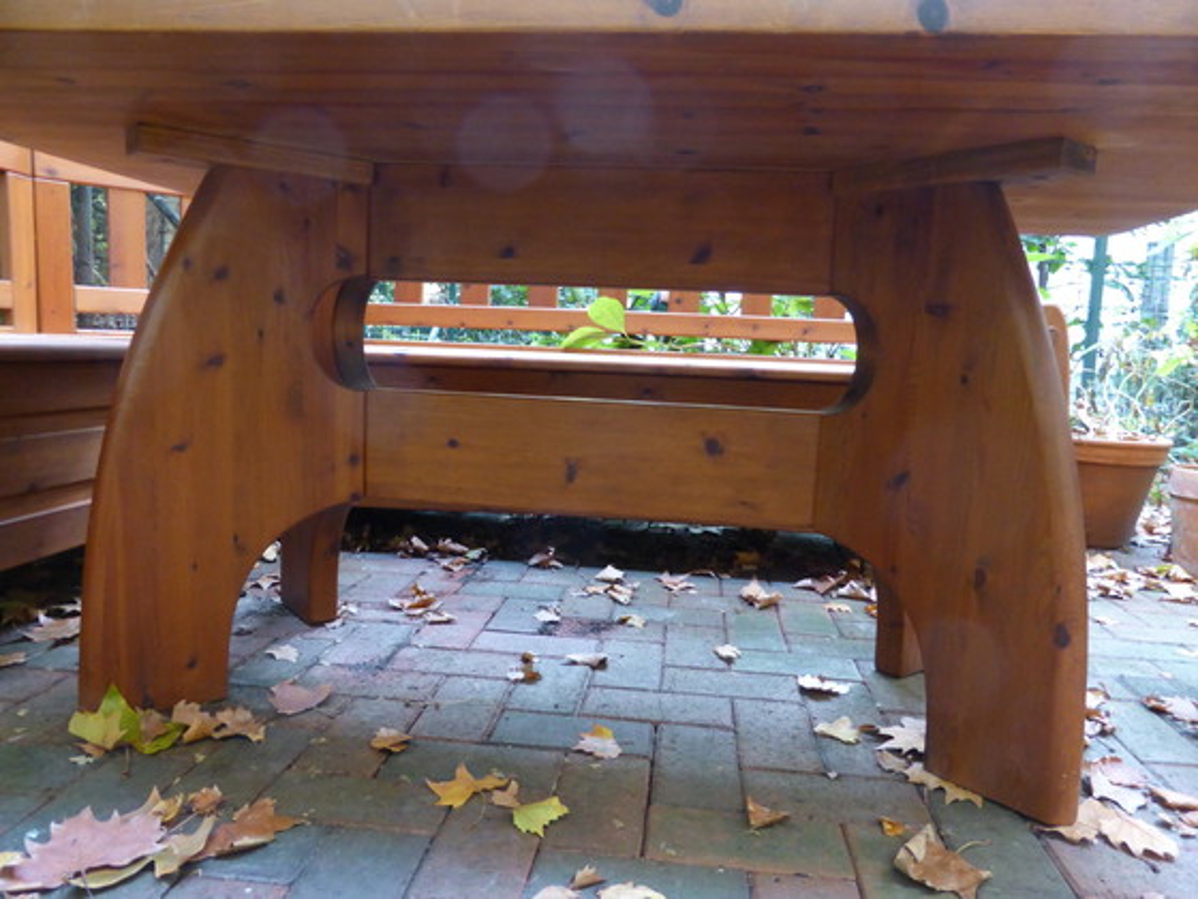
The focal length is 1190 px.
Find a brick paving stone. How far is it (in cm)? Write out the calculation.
Position in the image: (745, 842)
Opposite edges: (649, 831), (848, 857)
Size in pixels = sqrt((848 - 649)^2 + (857 - 831)^2) = 201 px
Physical size: about 19.8 cm
Depth = focal length * physical size / size in pixels = 1190 * 19.8 / 201 = 117.2 cm
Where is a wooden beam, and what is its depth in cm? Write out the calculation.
Position in the image: (602, 225)
Opposite edges: (371, 221), (828, 234)
Size in pixels = sqrt((828 - 371)^2 + (234 - 221)^2) = 457 px
Physical size: about 52.7 cm
Depth = focal length * physical size / size in pixels = 1190 * 52.7 / 457 = 137.2 cm
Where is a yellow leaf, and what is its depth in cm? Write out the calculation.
Position in the image: (463, 786)
Opposite edges: (435, 793), (505, 778)
Size in pixels = sqrt((505 - 435)^2 + (793 - 778)^2) = 72 px
Physical size: about 7.6 cm
Depth = focal length * physical size / size in pixels = 1190 * 7.6 / 72 = 125.6 cm
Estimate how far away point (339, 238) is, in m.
1.396
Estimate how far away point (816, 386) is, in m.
2.191
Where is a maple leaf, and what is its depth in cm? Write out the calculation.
Position in the image: (247, 829)
Opposite edges: (195, 855), (300, 818)
Size in pixels = sqrt((300 - 195)^2 + (855 - 818)^2) = 111 px
Physical size: about 10.7 cm
Depth = focal length * physical size / size in pixels = 1190 * 10.7 / 111 = 114.7 cm
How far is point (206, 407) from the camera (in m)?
1.345
